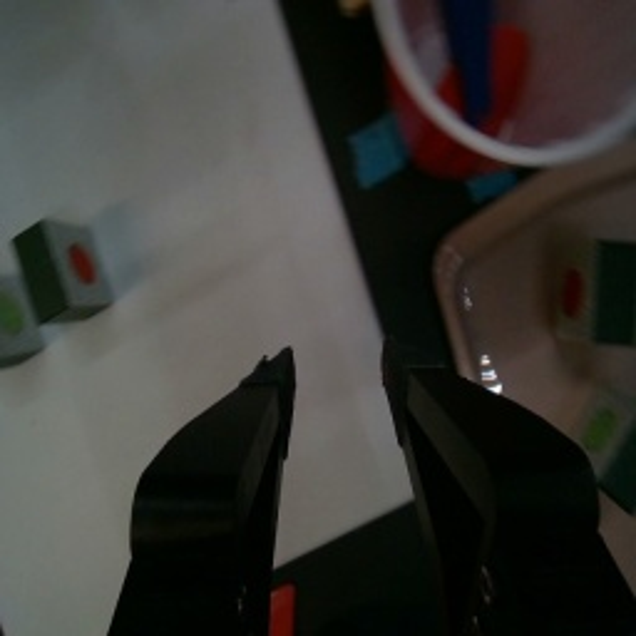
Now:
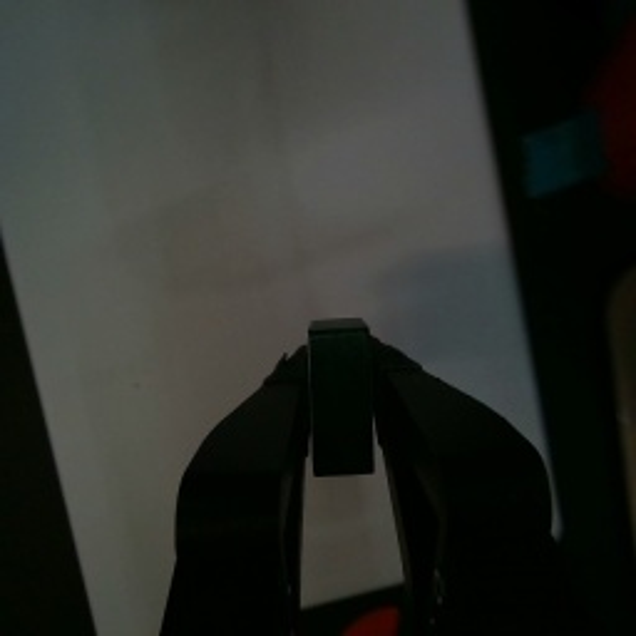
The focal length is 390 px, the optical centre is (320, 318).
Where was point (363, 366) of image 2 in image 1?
moved
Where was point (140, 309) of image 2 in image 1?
[189, 312]
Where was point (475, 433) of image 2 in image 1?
on the gripper
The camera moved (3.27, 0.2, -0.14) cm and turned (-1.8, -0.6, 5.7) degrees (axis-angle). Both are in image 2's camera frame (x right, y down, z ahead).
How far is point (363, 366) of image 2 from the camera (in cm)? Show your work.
Match in image 1: it moved, so can't triangulate
Depth by eye: about 10.8 cm
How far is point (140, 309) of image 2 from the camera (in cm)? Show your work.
Match in image 1: (189, 312)
Lens distortion: small
Without the rotation = (189, 312) rotated by (1.8, 0.6, -5.7) degrees = (193, 313)
Shift in x = 193 - 140 = 53 px
Pixels from centre = 193 - 320 = -127 px
Depth = (focal length * move right - pixels from centre * move ahead) / shift = (390 * 3.27 - (-127) * (-0.14)) / 53 = (1275.3 - 17.78) / 53 = 1257.52 / 53 = 23.7 cm
